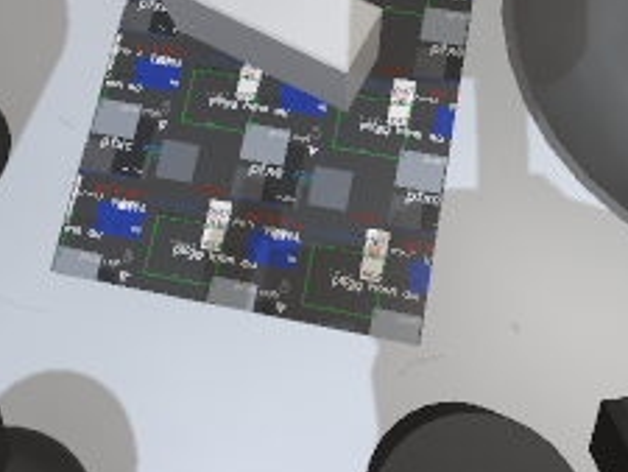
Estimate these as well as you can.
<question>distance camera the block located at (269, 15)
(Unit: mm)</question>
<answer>Around 193 millimetres.</answer>
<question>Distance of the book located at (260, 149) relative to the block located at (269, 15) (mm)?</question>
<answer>Around 47 millimetres.</answer>
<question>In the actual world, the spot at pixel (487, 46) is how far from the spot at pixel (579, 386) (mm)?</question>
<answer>Around 118 millimetres.</answer>
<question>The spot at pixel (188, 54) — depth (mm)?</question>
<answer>Around 231 millimetres.</answer>
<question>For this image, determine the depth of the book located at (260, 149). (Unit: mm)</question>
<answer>Around 224 millimetres.</answer>
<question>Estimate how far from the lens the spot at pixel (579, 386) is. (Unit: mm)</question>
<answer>Around 220 millimetres.</answer>
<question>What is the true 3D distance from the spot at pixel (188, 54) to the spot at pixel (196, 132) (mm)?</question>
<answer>Around 29 millimetres.</answer>
